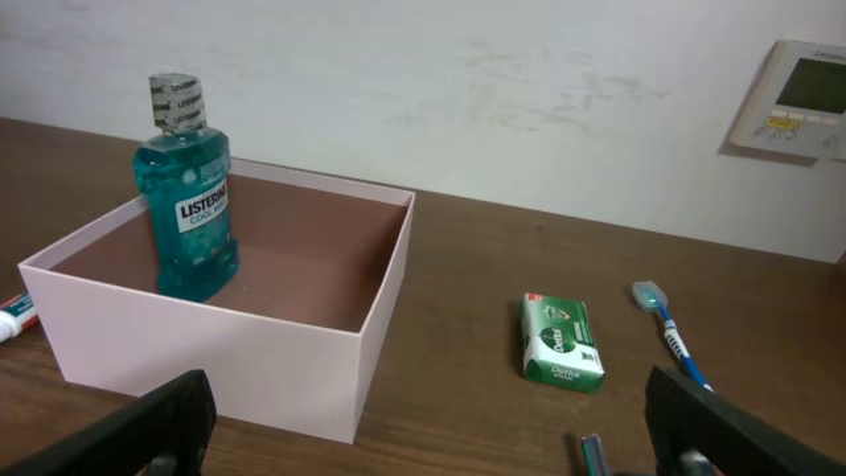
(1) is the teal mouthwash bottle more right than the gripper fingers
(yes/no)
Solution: no
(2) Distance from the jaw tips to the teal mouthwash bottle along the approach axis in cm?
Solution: 21.1cm
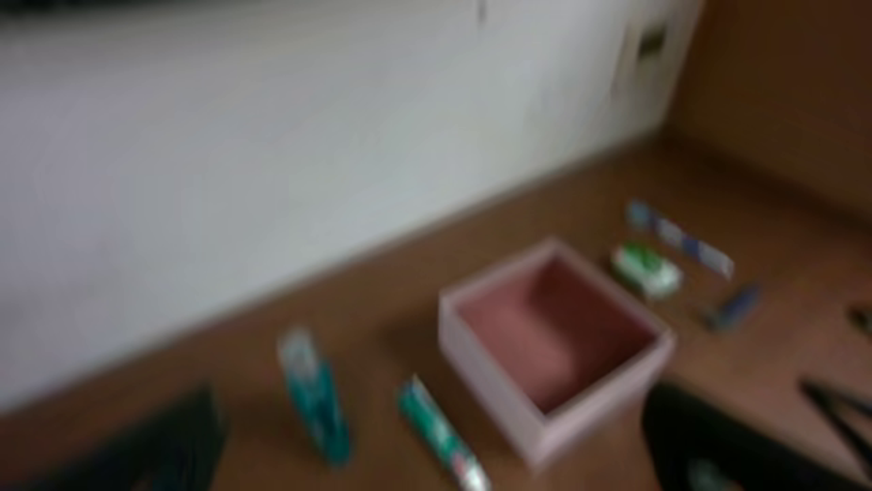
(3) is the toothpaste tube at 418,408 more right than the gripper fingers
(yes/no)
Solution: no
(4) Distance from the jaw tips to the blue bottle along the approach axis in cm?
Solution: 23.9cm
